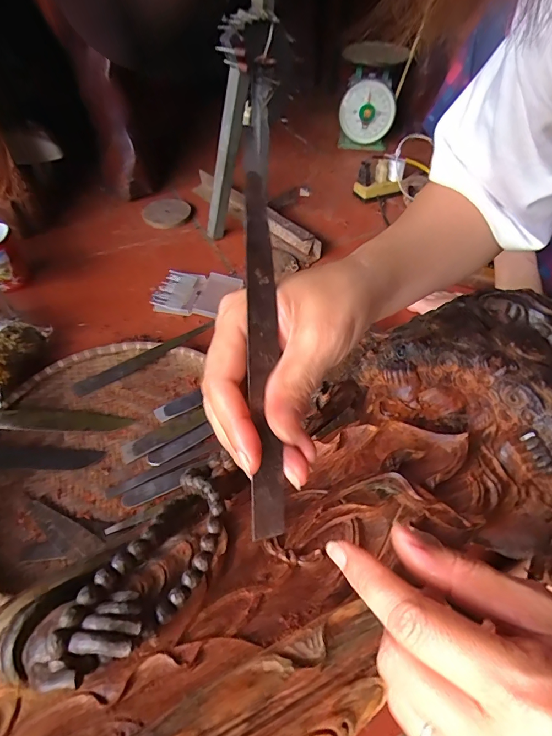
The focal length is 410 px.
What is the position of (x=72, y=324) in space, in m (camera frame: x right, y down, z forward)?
(-0.325, -0.070, 0.648)

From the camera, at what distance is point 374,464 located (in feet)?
0.914

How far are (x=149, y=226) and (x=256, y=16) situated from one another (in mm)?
402

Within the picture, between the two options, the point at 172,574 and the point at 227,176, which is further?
the point at 227,176

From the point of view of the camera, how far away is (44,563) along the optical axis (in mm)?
409

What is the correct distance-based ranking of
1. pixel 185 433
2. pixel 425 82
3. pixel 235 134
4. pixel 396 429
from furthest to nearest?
pixel 425 82 → pixel 235 134 → pixel 185 433 → pixel 396 429

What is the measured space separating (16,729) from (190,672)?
2.71 inches

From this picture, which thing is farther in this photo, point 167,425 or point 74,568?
point 167,425

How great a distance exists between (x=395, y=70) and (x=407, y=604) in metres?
1.128

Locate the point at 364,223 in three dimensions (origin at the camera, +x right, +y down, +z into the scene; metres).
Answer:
(0.178, -0.291, 0.816)

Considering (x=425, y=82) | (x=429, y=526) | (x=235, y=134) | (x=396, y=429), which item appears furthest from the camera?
(x=425, y=82)

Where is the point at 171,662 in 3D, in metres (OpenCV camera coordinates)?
(-0.045, 0.127, 0.174)

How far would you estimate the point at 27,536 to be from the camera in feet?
1.411

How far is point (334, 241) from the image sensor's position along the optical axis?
75.5cm

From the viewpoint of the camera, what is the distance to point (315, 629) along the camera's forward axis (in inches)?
7.29

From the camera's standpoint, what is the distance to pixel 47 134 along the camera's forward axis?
2.796 feet

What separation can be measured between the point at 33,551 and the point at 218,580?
31.7 cm

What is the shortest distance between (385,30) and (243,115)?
51.5cm

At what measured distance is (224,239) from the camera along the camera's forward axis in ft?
2.586

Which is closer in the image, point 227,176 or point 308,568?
point 308,568

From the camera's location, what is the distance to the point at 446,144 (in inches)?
12.87

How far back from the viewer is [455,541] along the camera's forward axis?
248 millimetres

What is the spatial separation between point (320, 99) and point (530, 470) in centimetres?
114.6
